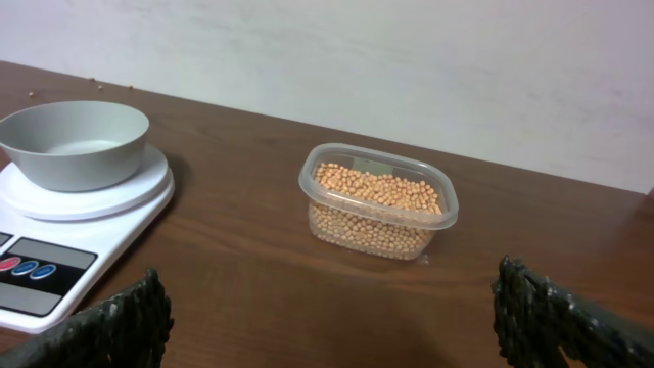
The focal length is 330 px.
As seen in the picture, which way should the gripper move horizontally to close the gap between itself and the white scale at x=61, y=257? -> left
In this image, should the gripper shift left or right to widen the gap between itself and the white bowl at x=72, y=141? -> right
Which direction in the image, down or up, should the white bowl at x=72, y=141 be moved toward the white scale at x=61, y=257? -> down
